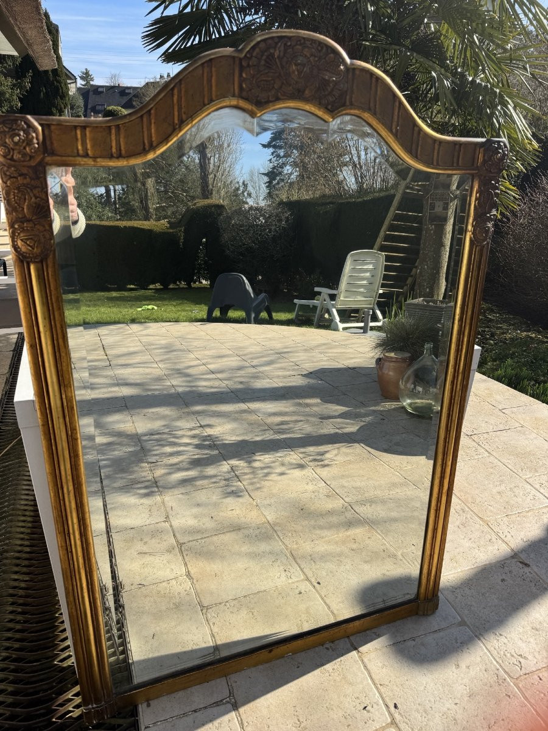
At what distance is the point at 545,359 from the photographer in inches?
250

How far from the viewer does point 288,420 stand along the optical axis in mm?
1799

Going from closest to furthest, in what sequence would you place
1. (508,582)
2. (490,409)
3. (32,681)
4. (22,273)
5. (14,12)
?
(22,273), (32,681), (508,582), (14,12), (490,409)

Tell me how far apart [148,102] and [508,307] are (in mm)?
7839

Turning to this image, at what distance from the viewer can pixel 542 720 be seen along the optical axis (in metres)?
1.68

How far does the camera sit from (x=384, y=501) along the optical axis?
77.0 inches

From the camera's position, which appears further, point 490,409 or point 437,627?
point 490,409

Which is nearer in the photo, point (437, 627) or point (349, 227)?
point (349, 227)

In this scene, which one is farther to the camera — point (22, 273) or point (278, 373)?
point (278, 373)

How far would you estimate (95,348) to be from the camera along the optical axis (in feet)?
4.75

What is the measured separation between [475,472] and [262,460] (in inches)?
83.7

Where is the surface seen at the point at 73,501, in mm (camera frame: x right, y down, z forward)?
(-572, 389, 1421)

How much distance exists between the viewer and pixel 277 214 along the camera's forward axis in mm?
1509

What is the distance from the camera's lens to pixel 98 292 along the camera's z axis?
1385 mm

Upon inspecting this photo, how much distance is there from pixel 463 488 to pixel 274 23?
174 inches

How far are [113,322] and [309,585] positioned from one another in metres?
1.30

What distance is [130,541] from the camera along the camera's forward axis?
173 centimetres

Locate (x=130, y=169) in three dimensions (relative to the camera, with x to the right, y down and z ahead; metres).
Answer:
(-0.36, -0.50, 1.26)

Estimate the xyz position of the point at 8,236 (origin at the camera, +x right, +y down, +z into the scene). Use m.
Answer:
(-0.63, -0.31, 1.18)

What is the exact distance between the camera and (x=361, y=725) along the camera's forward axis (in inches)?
65.4

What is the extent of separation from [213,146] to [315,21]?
379 centimetres

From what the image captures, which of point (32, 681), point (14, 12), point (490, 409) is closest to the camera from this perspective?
point (32, 681)

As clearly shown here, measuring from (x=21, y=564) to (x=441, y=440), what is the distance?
200 centimetres
